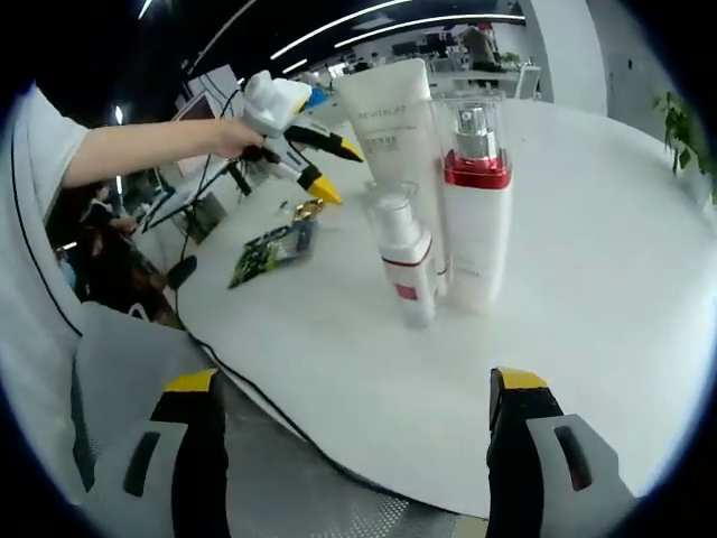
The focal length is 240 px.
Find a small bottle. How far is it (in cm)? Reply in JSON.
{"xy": [404, 240], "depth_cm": 13.0}
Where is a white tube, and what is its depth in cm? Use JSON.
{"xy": [387, 100], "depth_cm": 10.5}
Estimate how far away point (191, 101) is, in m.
0.46
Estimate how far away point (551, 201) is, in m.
0.23
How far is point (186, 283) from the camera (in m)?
0.43
